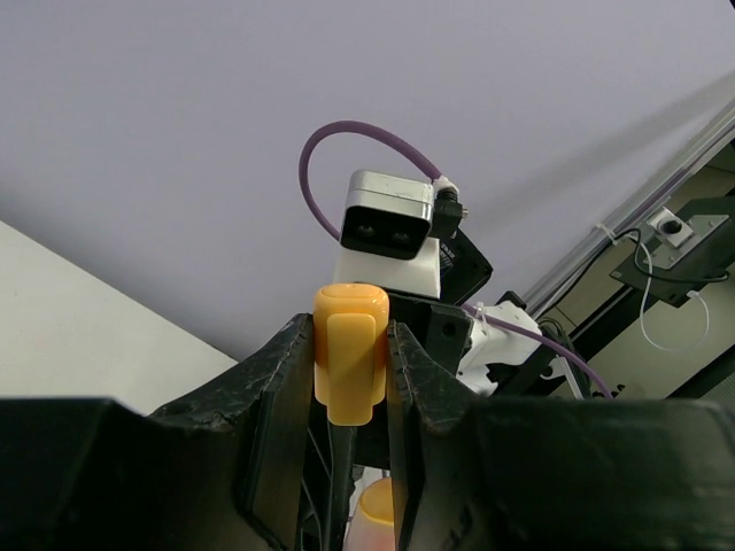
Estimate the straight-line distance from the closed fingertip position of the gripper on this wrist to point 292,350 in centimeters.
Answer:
3.9

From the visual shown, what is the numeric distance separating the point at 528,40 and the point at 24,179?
717 millimetres

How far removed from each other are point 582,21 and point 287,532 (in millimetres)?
711

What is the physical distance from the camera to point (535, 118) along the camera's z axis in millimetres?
649

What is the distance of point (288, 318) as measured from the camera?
2.509 feet

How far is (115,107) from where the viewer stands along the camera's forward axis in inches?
23.46

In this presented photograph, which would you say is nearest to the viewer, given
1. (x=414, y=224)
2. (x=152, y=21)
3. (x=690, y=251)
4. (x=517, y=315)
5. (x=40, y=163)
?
(x=414, y=224)

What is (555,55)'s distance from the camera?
2.019 ft

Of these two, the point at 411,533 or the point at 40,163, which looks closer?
the point at 411,533

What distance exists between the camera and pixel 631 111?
2.168 feet

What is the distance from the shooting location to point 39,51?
55.9 centimetres

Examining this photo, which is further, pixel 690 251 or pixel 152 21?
pixel 690 251

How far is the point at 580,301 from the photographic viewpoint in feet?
10.545

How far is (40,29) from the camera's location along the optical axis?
55.0cm

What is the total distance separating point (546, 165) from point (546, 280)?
0.194 meters

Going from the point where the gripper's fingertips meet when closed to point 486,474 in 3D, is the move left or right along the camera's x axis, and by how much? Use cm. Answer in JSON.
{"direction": "right", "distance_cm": 1.6}

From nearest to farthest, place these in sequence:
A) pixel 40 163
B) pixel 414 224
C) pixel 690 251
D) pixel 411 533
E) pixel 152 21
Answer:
pixel 411 533 < pixel 414 224 < pixel 152 21 < pixel 40 163 < pixel 690 251

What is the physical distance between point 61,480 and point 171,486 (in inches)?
0.72

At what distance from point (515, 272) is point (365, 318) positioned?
67.4 centimetres

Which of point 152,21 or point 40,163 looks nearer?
point 152,21

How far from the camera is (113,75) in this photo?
22.81 inches

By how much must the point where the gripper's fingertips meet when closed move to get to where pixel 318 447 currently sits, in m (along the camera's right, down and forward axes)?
(-0.019, 0.069, 0.081)

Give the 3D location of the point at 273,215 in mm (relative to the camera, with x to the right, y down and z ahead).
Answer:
(-142, -98, 684)

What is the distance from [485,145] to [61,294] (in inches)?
23.95

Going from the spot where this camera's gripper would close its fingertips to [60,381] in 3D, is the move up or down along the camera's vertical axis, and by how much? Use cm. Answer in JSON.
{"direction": "down", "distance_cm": 9.1}

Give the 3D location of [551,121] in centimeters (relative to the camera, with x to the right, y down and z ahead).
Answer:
(26.9, -23.1, 65.3)

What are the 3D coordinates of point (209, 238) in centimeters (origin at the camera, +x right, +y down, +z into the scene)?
(-24.1, -6.4, 68.8)
